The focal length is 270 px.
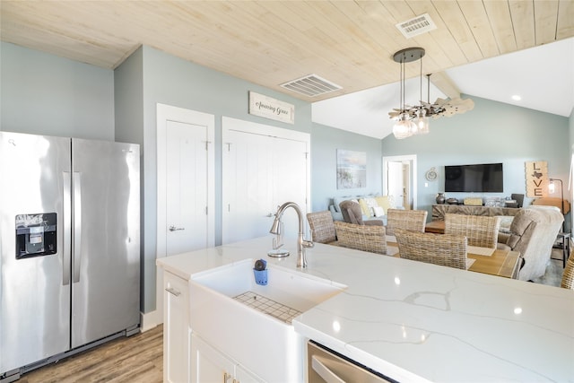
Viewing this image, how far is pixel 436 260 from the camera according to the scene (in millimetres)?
1812

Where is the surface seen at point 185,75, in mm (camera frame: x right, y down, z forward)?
(-1080, -1228, 2881)

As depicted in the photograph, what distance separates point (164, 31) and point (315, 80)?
1.80 metres

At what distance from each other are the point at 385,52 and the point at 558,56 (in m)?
2.66

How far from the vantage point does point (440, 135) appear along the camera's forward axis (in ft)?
24.2

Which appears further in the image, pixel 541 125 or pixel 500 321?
pixel 541 125

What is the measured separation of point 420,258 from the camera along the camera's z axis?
6.17 ft

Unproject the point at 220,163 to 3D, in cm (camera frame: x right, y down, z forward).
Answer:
(-79, -33, 319)

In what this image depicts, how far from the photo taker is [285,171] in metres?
4.01

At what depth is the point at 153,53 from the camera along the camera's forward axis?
8.65 ft

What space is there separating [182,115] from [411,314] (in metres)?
2.71

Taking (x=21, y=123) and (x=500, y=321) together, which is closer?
(x=500, y=321)

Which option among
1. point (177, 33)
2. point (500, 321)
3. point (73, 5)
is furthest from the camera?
point (177, 33)

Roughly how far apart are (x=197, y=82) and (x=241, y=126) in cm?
69

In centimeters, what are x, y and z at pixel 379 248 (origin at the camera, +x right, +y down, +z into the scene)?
(73, 44, 213)

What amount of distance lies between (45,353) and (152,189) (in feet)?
4.82

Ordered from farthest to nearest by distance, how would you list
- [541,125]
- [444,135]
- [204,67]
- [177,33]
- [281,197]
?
[444,135]
[541,125]
[281,197]
[204,67]
[177,33]

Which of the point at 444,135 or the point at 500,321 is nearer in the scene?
the point at 500,321

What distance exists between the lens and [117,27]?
2.28 m

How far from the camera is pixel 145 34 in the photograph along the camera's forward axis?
7.84 feet

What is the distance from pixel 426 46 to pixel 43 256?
3.74 meters

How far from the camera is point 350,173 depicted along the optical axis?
7.22 m

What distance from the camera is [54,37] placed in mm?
2416
